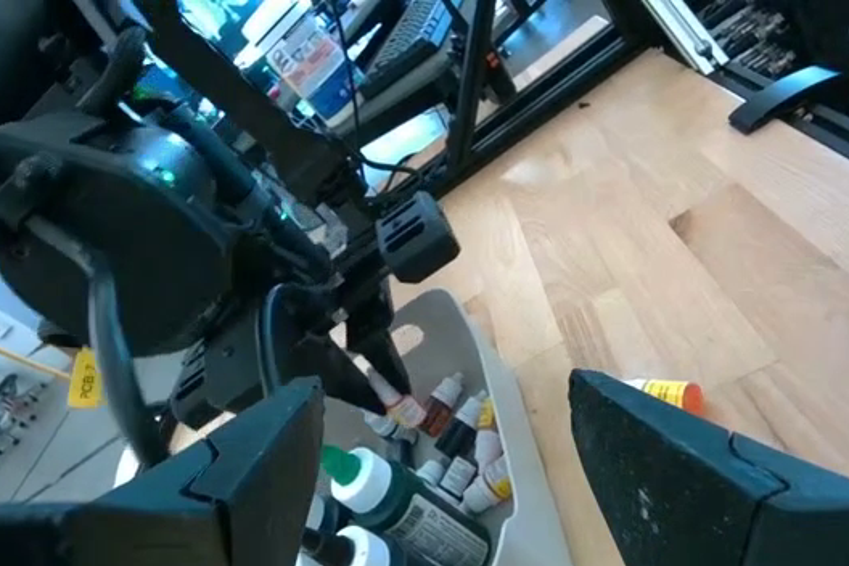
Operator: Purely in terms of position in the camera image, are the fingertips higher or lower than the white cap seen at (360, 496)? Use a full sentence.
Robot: In the camera image, the fingertips appear higher than the white cap seen at (360, 496).
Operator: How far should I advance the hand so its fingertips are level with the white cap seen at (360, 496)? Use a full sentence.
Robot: The fingertips would draw level with the white cap seen at (360, 496) after a forward move of 94 millimetres.
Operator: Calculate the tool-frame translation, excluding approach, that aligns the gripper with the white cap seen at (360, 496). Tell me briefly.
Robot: The gripper should go 26 millimetres left and 111 millimetres down.
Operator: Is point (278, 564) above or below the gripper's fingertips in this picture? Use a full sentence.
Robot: Point (278, 564) appears below the gripper's fingertips in the picture.
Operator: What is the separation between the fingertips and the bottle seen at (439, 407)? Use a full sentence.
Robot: The bottle seen at (439, 407) sits 251 millimetres from the gripper's fingertips.
